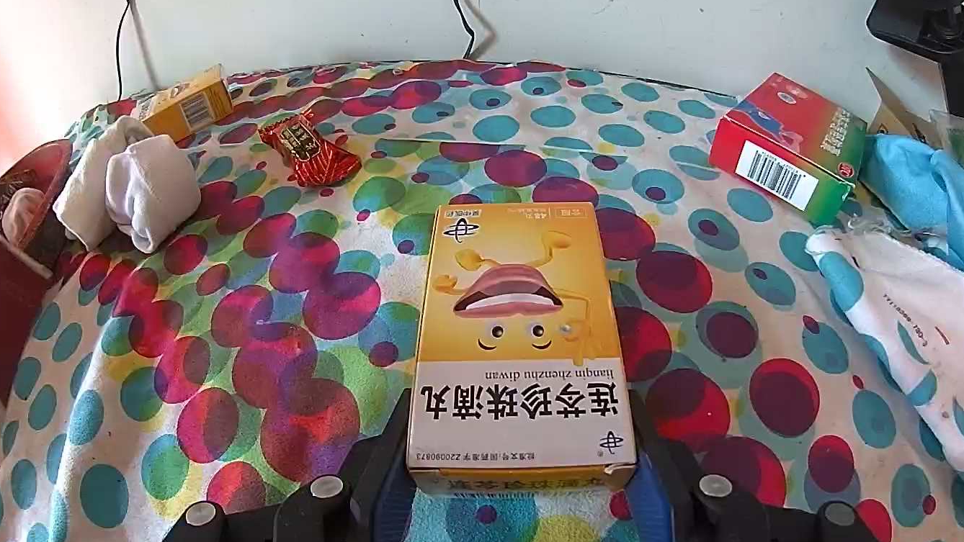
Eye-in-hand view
### Looking at this photo's reflection in a mirror, which side of the picture is the red-gold candy @ <317, 163> on, right or left?
[1] right [2] left
[1] right

### Does the part of the spotted cloth @ <221, 367> fall inside the right half of the frame?
[1] yes [2] no
[2] no

### Compared with the left side of the image, does the right side show less or more of the spotted cloth @ <221, 367>?
[1] more [2] less
[2] less

